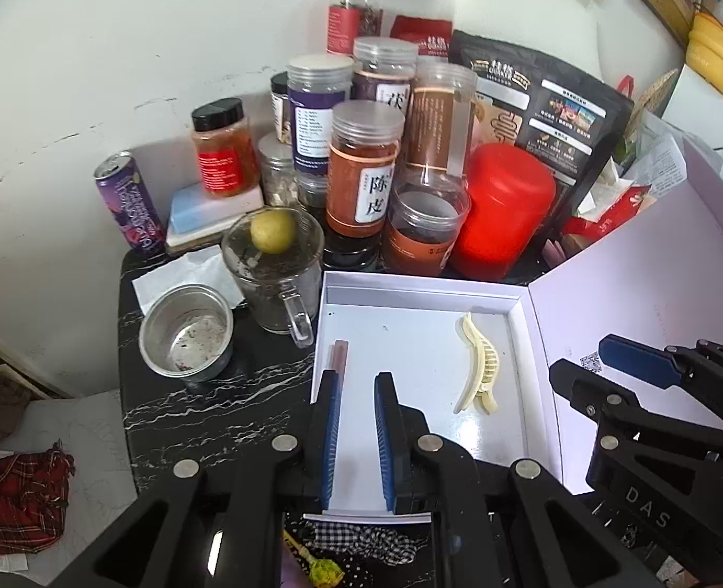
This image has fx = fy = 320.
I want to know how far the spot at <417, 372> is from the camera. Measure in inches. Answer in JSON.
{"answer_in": 12.4}
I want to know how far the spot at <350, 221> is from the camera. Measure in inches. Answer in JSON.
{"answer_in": 11.4}
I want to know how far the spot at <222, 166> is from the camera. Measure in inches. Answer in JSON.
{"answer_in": 12.1}
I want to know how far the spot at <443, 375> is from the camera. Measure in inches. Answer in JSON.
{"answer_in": 12.4}
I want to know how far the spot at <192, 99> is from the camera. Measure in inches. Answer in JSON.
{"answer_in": 11.0}
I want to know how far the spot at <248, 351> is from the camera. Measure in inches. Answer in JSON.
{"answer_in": 12.4}
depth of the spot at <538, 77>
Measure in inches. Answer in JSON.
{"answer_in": 10.6}
